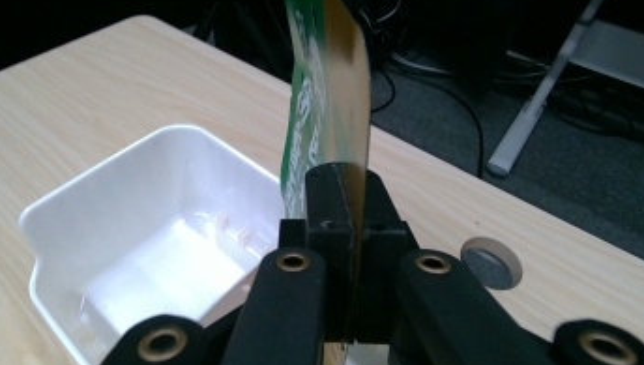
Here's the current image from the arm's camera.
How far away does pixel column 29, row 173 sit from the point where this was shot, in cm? 35.3 cm.
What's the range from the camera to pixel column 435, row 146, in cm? 138.4 cm.
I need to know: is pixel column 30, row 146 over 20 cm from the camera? Yes.
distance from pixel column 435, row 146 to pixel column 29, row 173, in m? 1.221 m.
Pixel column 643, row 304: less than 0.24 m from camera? No.
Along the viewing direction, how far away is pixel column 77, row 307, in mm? 270 mm.
